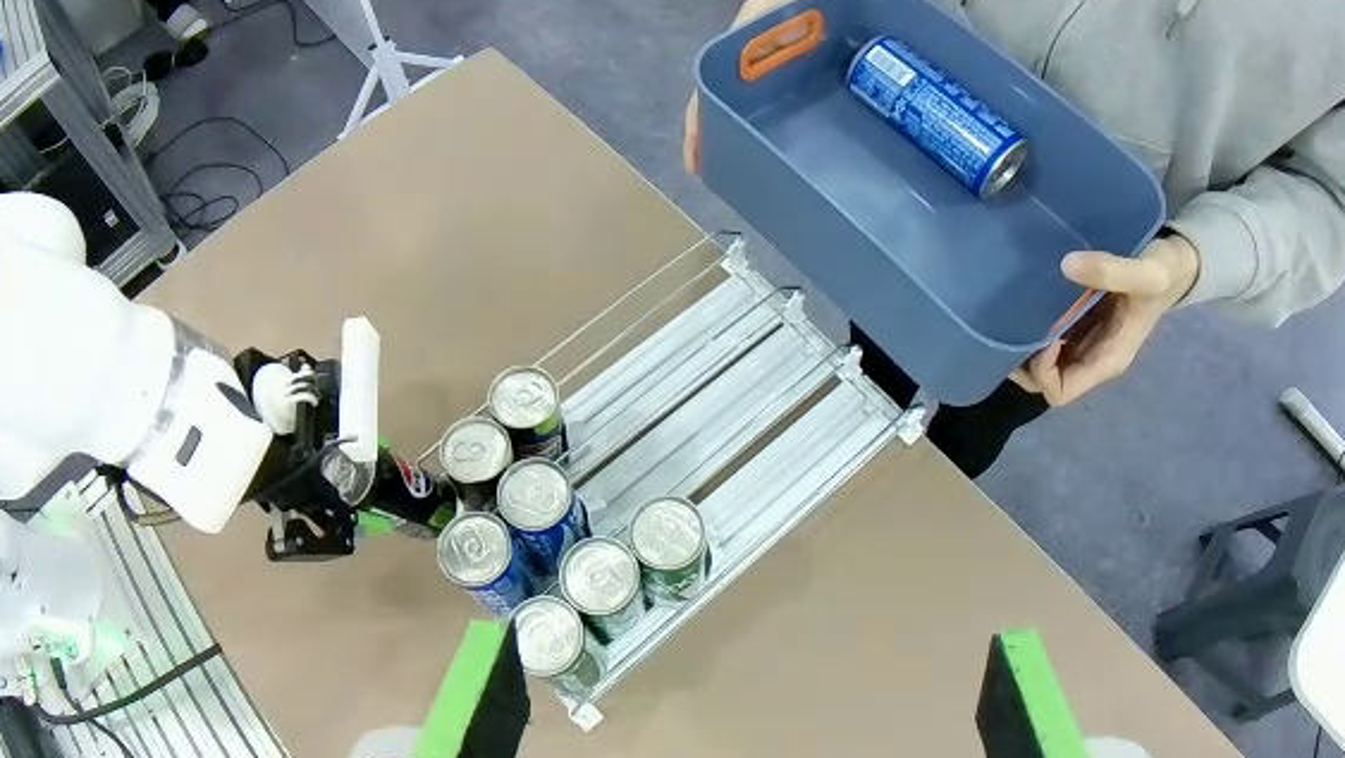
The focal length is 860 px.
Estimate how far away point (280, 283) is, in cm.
79.1
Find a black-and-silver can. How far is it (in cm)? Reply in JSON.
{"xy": [600, 570], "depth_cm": 54.7}
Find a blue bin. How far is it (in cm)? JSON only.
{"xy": [870, 252], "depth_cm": 48.7}
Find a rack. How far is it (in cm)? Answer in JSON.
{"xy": [705, 395], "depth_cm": 74.6}
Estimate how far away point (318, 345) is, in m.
0.764
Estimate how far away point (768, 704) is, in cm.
64.9
